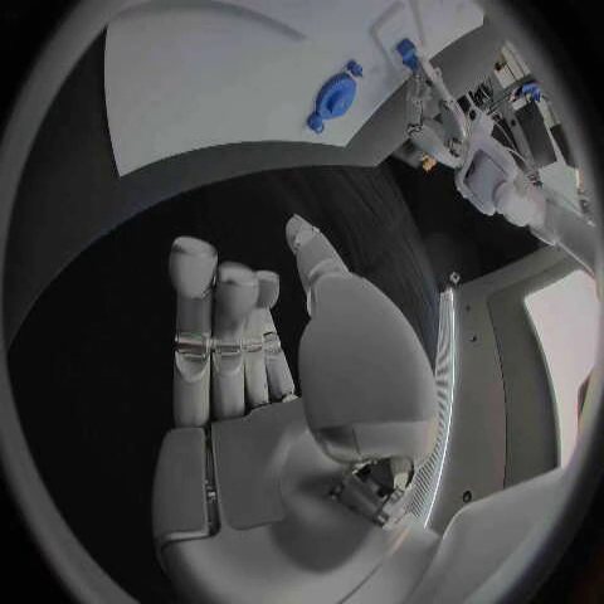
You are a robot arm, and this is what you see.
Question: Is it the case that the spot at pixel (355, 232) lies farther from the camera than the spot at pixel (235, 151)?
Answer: yes

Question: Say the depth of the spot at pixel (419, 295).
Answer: Looks like 152.6 centimetres.

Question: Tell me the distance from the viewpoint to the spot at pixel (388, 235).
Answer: I'd estimate 127.4 centimetres.

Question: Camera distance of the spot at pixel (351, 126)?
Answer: That's 26.0 centimetres.

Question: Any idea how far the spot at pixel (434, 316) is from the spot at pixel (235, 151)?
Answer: It's about 247.9 centimetres.

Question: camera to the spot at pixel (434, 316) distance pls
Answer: It's about 177.9 centimetres away.

